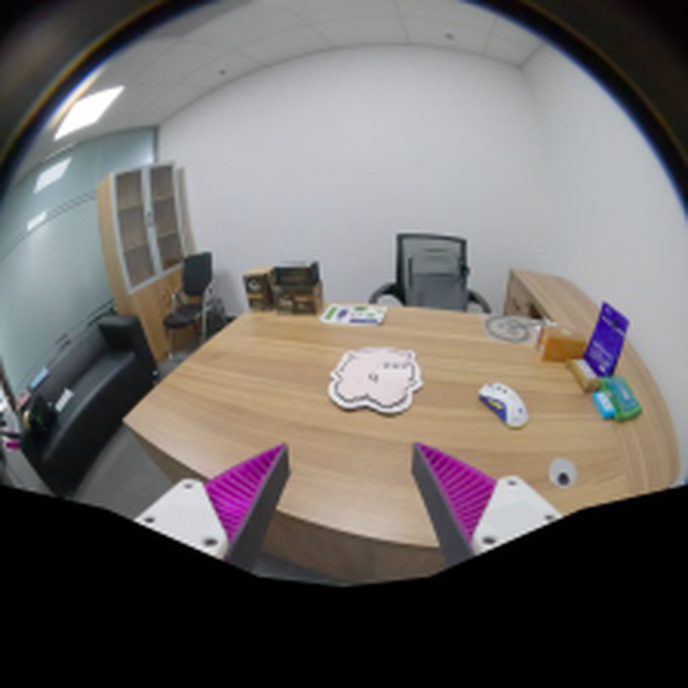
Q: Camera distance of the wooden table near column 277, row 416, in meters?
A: About 0.499 meters
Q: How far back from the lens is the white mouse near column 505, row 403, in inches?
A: About 16.9 inches
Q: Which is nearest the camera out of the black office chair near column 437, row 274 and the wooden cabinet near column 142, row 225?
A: The black office chair
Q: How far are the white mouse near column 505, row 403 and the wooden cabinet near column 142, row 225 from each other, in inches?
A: About 104.6 inches
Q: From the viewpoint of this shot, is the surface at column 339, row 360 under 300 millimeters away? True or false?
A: False
